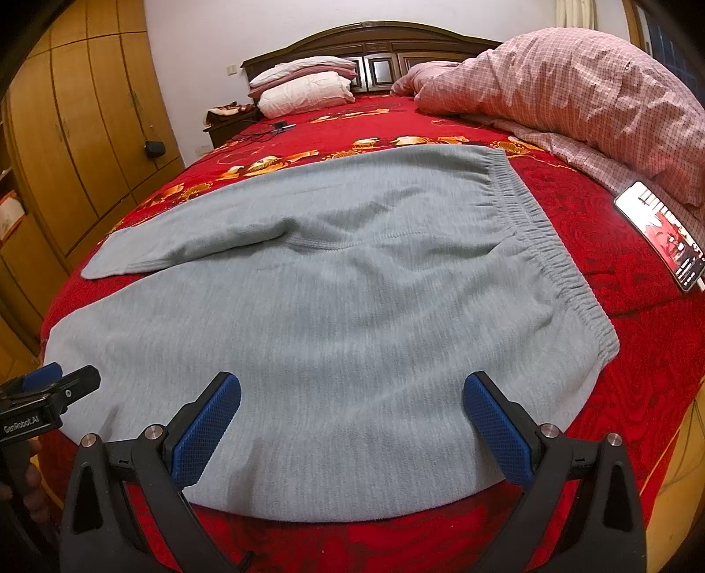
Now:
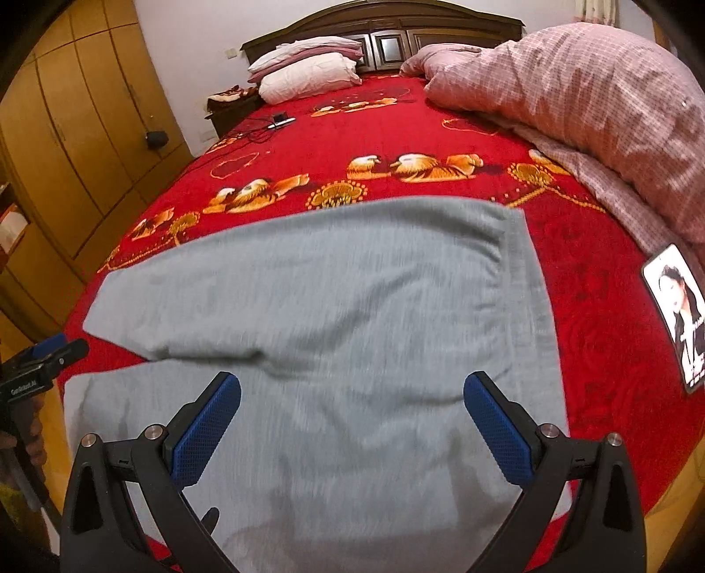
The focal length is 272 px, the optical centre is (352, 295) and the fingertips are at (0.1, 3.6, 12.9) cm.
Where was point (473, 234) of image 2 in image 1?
[465, 168]
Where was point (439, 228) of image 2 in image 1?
[437, 167]
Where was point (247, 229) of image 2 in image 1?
[266, 176]
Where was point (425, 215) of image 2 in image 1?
[425, 157]
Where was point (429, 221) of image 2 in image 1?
[428, 162]
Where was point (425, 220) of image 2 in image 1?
[425, 161]
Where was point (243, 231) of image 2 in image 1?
[262, 178]
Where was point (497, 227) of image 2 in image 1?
[484, 159]
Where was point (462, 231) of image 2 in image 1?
[456, 167]
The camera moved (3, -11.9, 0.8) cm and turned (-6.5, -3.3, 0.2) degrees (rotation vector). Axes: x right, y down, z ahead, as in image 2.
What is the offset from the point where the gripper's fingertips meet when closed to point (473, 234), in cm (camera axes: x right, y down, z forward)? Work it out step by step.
In image 1: (465, 168)
Lens distortion: too large to triangulate
Estimated depth ≈ 23.5 cm
Right of the camera ≈ 11.5 cm
Down from the camera ≈ -5.8 cm
From the fingertips = (right, down, depth) − fingertips = (11.5, -5.8, 23.5) − (0.1, 3.6, 12.9) = (11.4, -9.4, 10.6) cm
Between the fingers? no
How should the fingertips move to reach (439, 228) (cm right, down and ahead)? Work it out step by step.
In image 1: (437, 167)
Lens distortion: too large to triangulate
Estimated depth ≈ 25.5 cm
Right of the camera ≈ 8.6 cm
Down from the camera ≈ -6.6 cm
From the fingertips = (right, down, depth) − fingertips = (8.6, -6.6, 25.5) − (0.1, 3.6, 12.9) = (8.5, -10.2, 12.6) cm
Between the fingers? no
